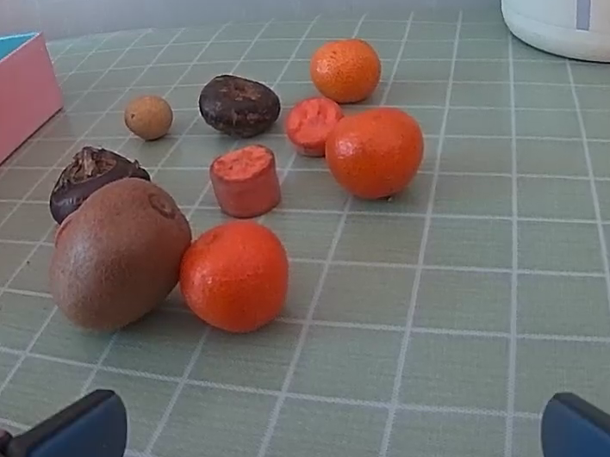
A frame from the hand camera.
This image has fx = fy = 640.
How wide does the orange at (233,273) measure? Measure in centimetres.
3.9 centimetres wide.
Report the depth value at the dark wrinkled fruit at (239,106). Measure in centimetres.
That's 34.4 centimetres.
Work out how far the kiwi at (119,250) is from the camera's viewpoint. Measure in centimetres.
The kiwi at (119,250) sits about 21.9 centimetres away.
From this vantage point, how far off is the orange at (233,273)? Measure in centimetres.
Estimated at 22.0 centimetres.
